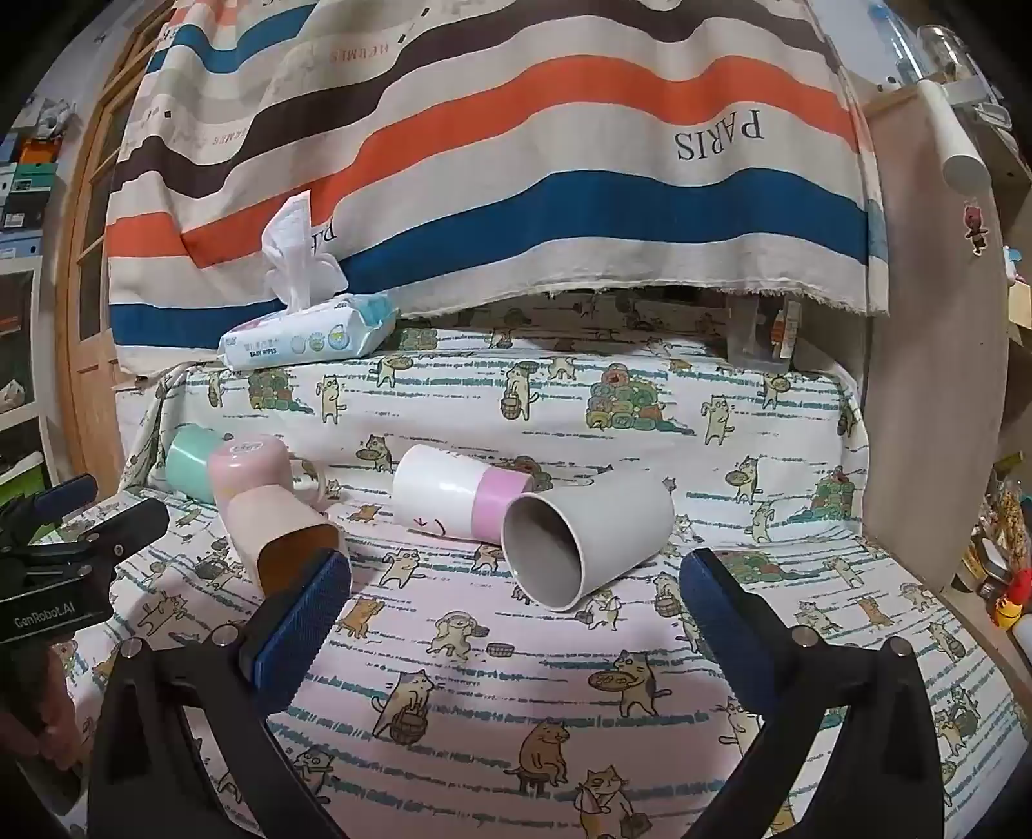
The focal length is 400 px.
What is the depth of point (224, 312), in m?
0.42
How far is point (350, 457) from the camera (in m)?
0.40
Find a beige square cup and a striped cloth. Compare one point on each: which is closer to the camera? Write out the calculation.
Beige square cup: pixel (596, 531), depth: about 23.1 cm
Striped cloth: pixel (478, 152), depth: about 33.7 cm
Comparison: 23.1 < 33.7
Closer: beige square cup
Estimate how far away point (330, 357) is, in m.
0.38
